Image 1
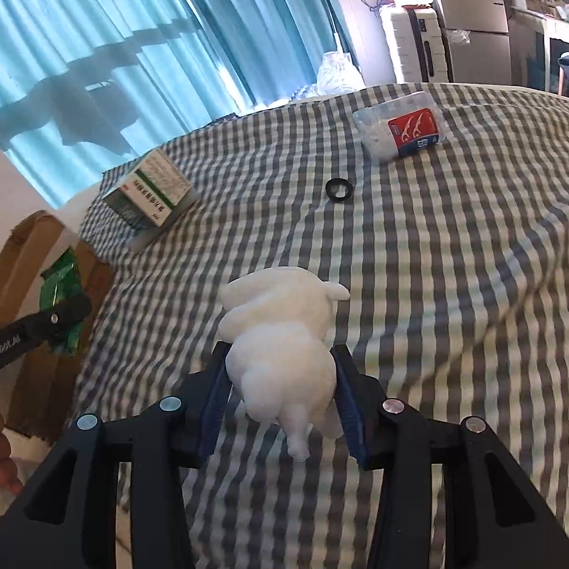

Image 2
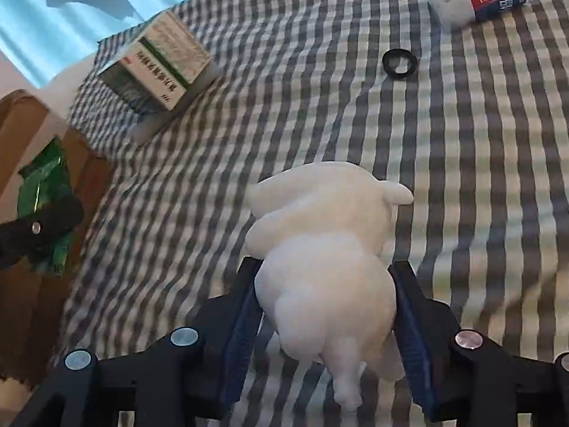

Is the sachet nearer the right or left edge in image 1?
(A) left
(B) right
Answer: (A) left
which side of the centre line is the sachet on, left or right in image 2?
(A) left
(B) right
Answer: (A) left
